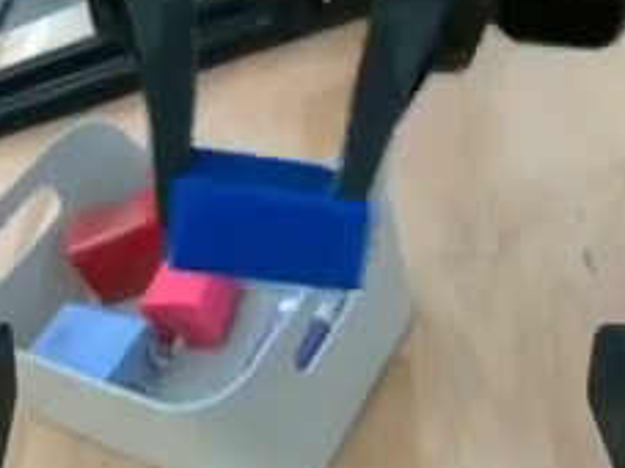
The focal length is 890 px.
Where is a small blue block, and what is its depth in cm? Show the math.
Pixel: (262, 227)
Endpoints: (172, 209), (366, 229)
Apparent size = √((366 − 172)² + (229 − 209)²) = 195 px
True size ≈ 3.4 cm
Distance from the camera = focal length × true size / apparent size = 890 × 3.4 / 195 = 15.5 cm
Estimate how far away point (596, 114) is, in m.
0.437
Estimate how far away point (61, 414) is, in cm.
39.8
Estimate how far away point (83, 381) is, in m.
0.326
